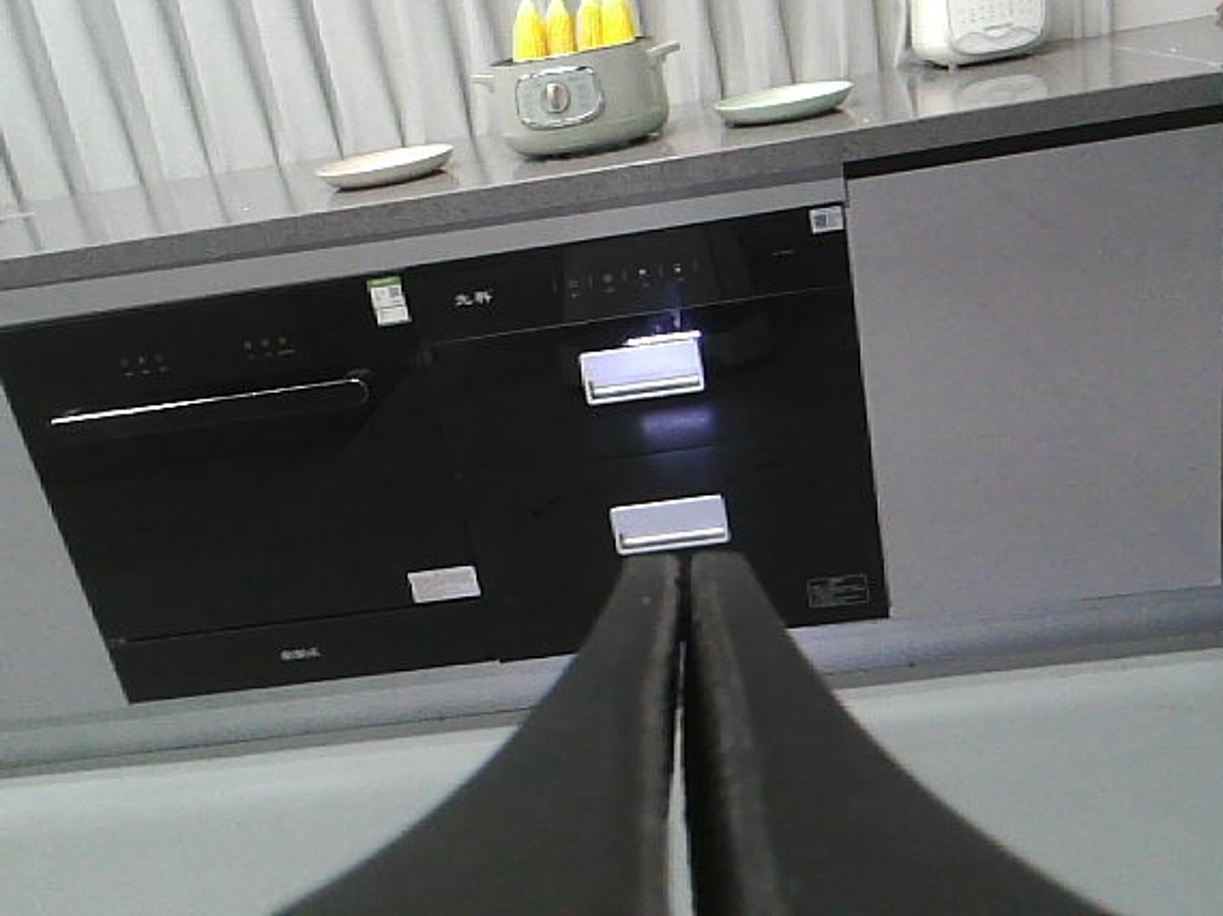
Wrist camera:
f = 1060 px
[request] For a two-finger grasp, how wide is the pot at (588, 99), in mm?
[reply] 124
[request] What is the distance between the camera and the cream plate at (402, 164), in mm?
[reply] 1470
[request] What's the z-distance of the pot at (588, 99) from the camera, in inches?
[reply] 55.4
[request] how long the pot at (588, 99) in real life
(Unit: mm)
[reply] 234
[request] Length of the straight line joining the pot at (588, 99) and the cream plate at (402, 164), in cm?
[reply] 28.1
